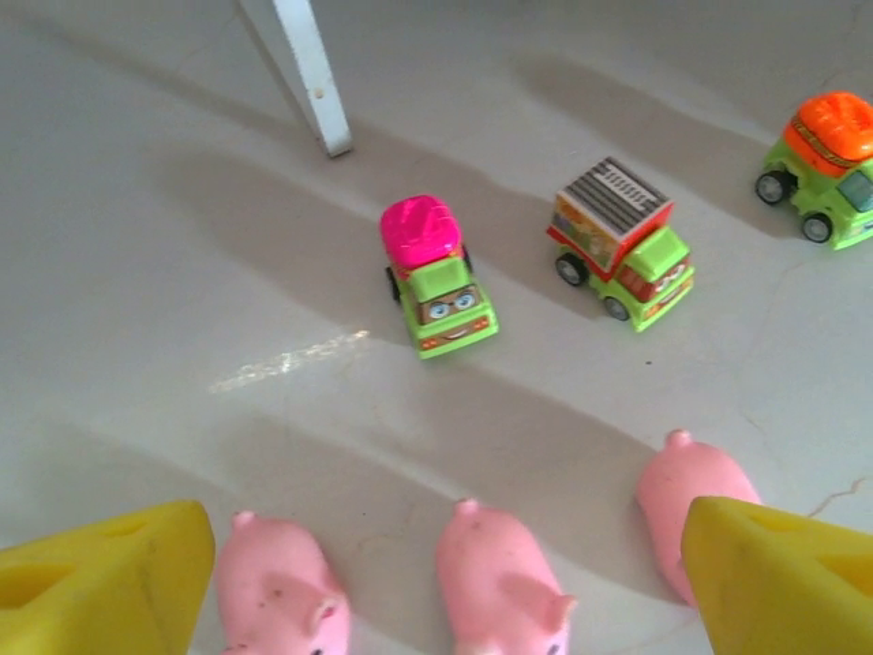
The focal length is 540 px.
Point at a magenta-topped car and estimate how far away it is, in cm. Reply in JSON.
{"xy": [437, 273], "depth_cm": 17.4}
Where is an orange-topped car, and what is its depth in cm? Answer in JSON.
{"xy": [825, 167], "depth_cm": 18.9}
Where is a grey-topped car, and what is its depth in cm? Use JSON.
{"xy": [621, 243], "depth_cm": 16.8}
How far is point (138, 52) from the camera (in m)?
0.292
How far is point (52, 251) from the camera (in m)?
0.230
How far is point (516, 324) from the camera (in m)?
0.197
